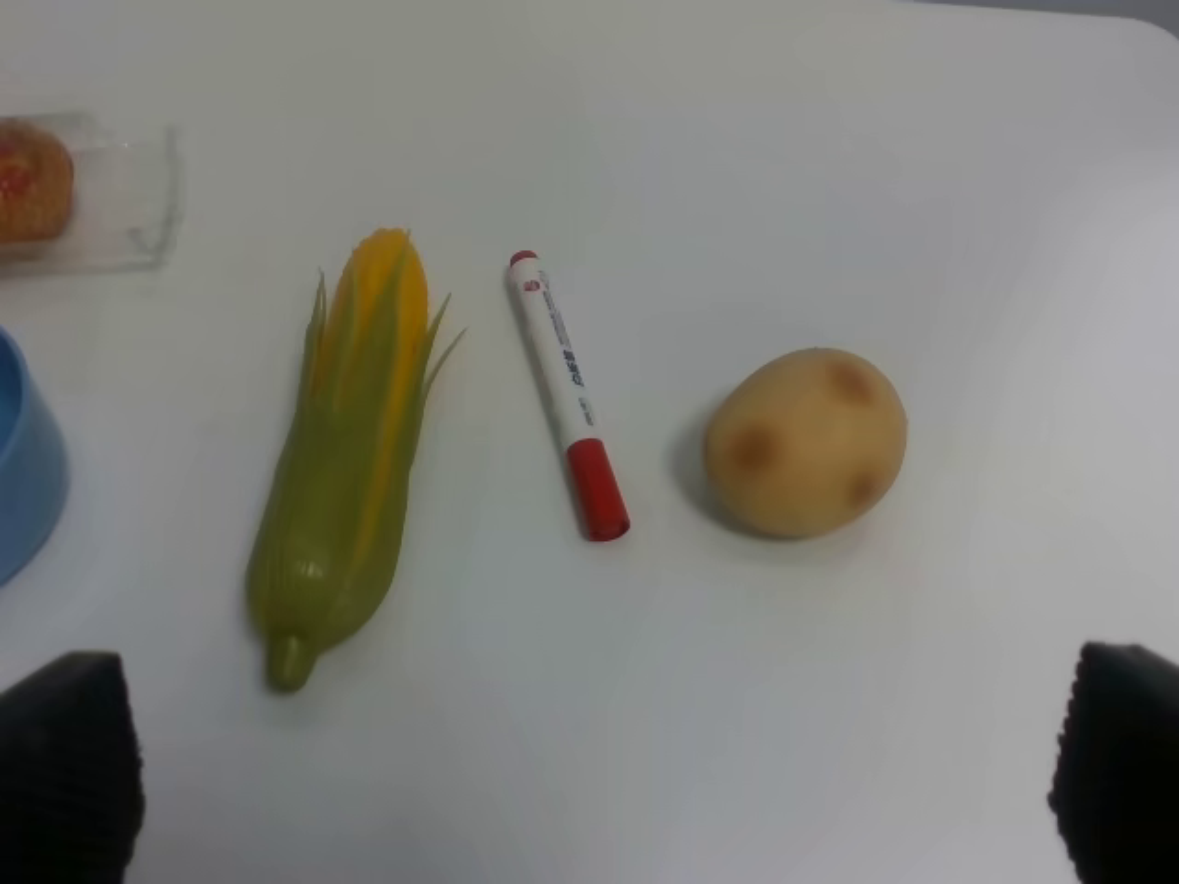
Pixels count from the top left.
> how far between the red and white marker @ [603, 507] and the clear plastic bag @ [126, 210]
Approx. 275 mm
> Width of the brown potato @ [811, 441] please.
Approx. 73 mm
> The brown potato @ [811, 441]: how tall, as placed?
Approx. 55 mm
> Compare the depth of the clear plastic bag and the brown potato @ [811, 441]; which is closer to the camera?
The brown potato
